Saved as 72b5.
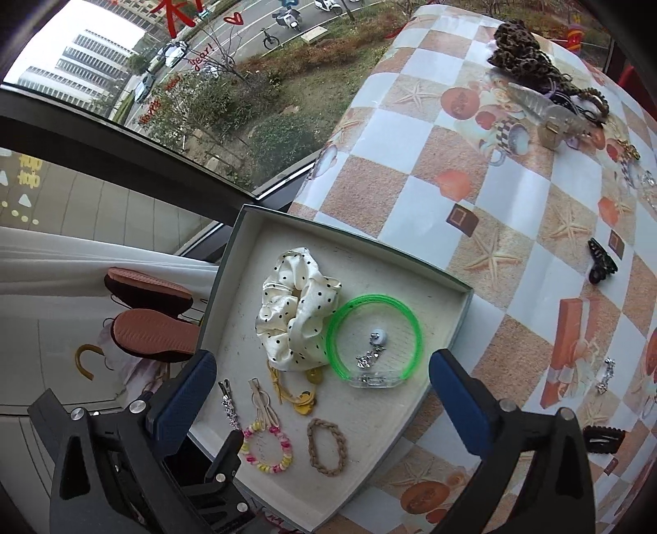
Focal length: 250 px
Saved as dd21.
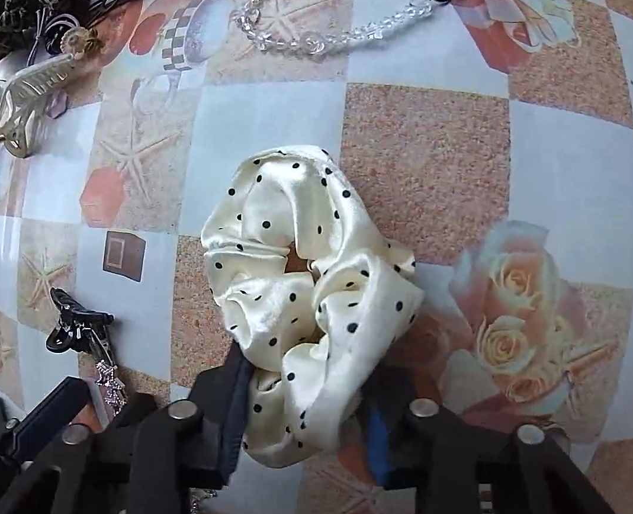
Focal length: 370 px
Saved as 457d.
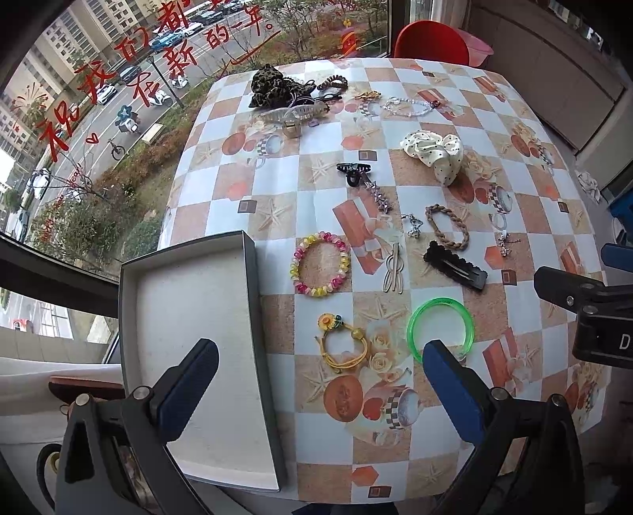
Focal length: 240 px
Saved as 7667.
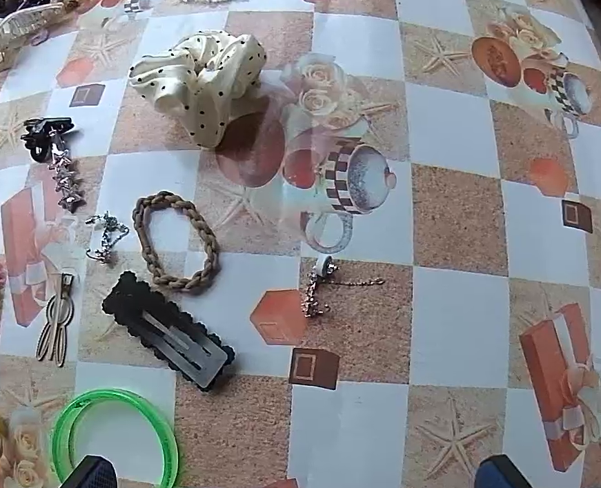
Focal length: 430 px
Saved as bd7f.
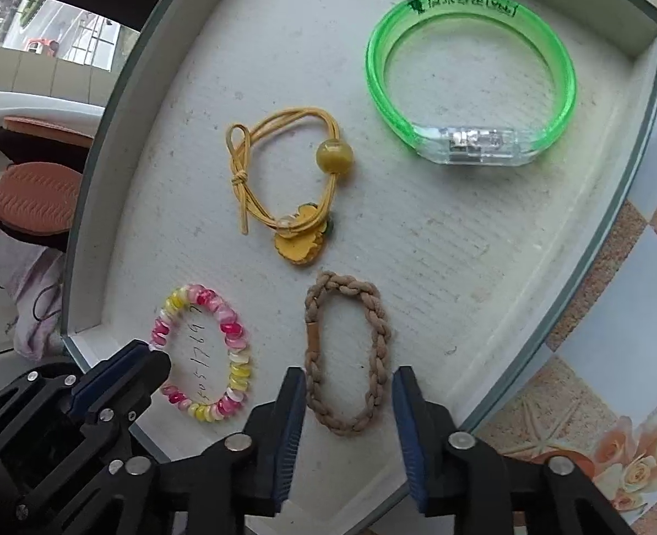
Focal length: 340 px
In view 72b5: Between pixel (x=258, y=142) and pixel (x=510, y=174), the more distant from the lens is pixel (x=258, y=142).
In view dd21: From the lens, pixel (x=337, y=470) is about 13.2 centimetres away.
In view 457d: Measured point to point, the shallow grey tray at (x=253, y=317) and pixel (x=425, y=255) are 19.7 centimetres apart.
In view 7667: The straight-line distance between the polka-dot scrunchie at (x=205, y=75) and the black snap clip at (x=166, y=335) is 14.7 centimetres.
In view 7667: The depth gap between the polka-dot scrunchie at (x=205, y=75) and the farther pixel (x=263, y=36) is 6.6 centimetres.
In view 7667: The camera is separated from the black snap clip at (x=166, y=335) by 22.0 centimetres.
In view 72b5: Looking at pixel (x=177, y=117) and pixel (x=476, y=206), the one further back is pixel (x=177, y=117).
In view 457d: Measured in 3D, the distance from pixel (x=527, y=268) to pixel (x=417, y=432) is 24.9 centimetres.
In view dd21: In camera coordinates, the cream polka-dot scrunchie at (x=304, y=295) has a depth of 10.2 centimetres.
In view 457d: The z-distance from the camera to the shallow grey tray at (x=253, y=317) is 23.8 centimetres.
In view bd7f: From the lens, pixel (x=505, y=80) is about 10.1 centimetres away.
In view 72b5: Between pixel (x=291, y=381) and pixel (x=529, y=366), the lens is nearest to pixel (x=529, y=366).
